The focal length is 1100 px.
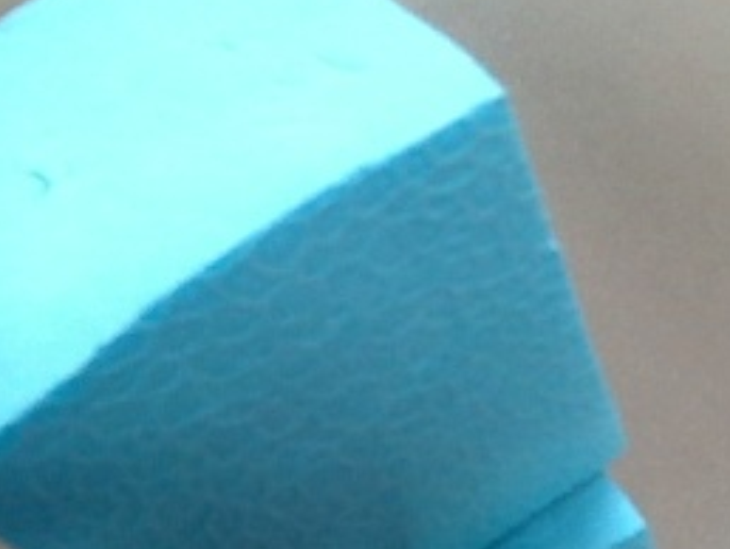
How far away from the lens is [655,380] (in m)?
0.212

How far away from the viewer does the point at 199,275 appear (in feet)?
0.280

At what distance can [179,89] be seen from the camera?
10.2 centimetres

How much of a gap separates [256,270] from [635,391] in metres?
0.141

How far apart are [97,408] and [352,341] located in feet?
0.072

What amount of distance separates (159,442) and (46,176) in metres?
0.026

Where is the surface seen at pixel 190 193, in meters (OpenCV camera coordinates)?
(-0.014, -0.006, 0.092)

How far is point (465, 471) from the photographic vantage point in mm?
113

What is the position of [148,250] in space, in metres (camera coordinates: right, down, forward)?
(-0.017, -0.002, 0.089)

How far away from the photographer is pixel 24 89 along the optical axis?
0.363ft

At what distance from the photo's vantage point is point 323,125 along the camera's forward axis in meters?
0.091

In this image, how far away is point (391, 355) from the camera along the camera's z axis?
0.323 ft

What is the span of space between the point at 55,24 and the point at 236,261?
0.143 feet

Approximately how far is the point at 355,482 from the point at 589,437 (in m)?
0.029

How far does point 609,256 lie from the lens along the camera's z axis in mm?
238

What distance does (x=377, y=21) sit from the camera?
0.321 ft

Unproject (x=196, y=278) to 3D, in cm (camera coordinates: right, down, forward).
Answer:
(-1.3, 0.1, 8.5)
